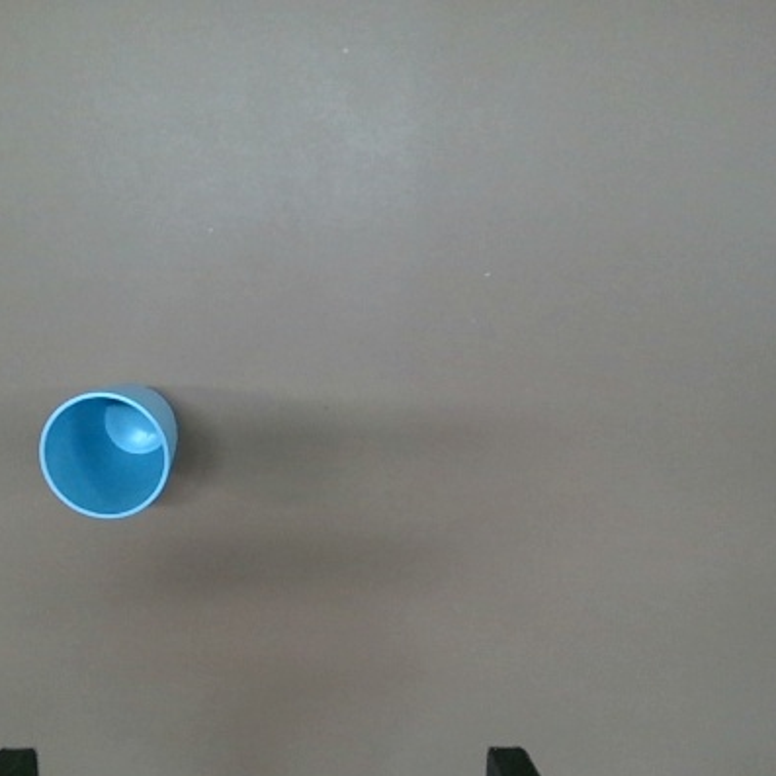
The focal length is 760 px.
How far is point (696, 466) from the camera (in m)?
0.578
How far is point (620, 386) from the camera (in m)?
0.557
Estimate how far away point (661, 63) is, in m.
0.489
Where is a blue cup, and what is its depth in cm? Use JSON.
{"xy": [106, 454], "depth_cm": 54.0}
